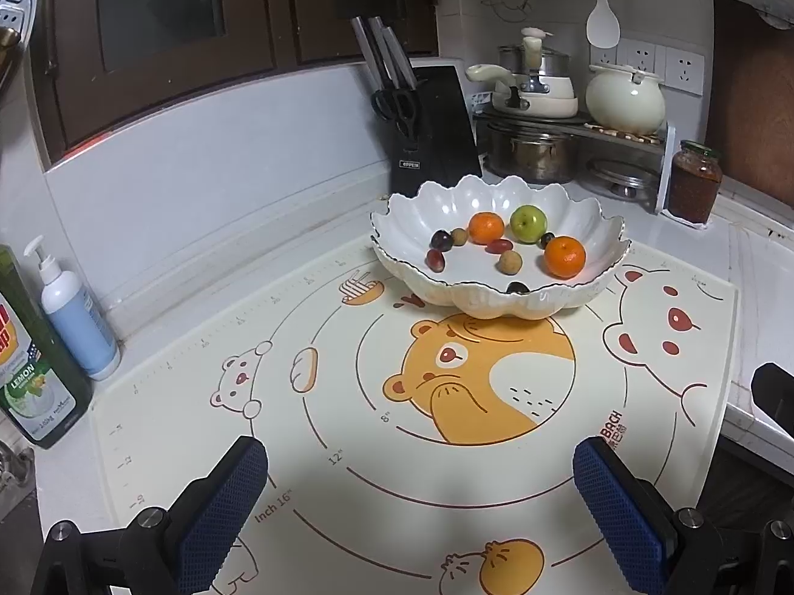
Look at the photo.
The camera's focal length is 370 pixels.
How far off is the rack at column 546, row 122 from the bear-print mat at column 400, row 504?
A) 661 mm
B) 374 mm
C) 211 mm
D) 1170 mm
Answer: A) 661 mm
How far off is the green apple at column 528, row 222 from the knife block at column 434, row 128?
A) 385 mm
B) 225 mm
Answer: B) 225 mm
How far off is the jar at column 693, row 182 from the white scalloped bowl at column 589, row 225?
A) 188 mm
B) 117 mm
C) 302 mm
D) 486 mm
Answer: C) 302 mm
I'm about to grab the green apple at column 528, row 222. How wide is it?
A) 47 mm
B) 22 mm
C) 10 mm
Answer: A) 47 mm
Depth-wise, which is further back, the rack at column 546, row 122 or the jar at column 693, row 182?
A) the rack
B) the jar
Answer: A) the rack
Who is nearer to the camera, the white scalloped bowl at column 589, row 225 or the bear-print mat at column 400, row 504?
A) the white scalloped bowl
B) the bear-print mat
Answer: B) the bear-print mat
